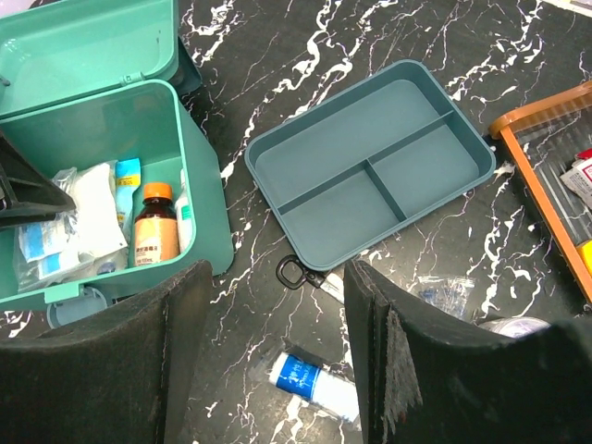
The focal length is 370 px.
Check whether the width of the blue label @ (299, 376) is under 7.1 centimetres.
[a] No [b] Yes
b
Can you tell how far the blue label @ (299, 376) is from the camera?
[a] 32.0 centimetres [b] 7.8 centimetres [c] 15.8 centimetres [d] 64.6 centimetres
a
